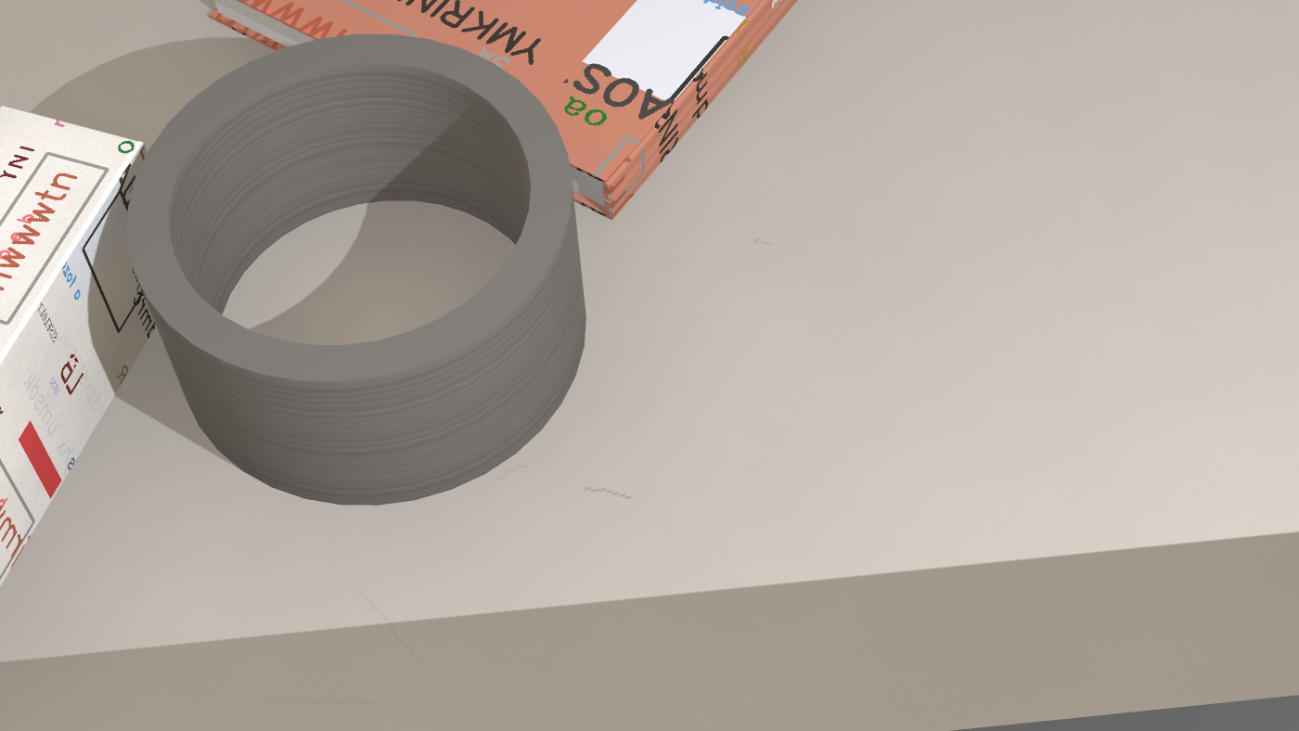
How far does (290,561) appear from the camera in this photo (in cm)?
43.3

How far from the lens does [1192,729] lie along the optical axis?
198 millimetres

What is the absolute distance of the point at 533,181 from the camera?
0.43 metres

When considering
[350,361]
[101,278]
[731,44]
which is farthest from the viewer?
[731,44]

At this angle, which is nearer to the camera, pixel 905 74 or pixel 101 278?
pixel 101 278

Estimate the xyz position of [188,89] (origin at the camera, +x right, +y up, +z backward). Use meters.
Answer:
(-0.115, 0.069, -0.510)

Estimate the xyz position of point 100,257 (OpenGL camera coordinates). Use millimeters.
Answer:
(-117, 23, -435)

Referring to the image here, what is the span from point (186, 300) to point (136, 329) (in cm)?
5.2

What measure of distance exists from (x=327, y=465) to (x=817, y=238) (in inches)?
5.05

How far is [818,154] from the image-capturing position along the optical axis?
19.34 inches

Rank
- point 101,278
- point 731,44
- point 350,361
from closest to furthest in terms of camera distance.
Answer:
point 350,361 < point 101,278 < point 731,44

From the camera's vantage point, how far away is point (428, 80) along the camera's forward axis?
0.45 meters

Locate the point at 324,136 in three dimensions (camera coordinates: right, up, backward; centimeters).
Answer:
(-7.4, 5.2, -46.5)

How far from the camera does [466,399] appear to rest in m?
0.42

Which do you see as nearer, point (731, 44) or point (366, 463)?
point (366, 463)

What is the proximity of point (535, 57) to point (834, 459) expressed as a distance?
0.13 meters

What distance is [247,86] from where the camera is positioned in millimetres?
445

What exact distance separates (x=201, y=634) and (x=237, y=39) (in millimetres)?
169

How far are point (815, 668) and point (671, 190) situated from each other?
129mm

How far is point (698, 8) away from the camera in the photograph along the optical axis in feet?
1.64

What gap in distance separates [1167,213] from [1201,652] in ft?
0.37

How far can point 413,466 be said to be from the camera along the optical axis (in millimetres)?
429

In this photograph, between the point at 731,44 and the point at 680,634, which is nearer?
the point at 680,634
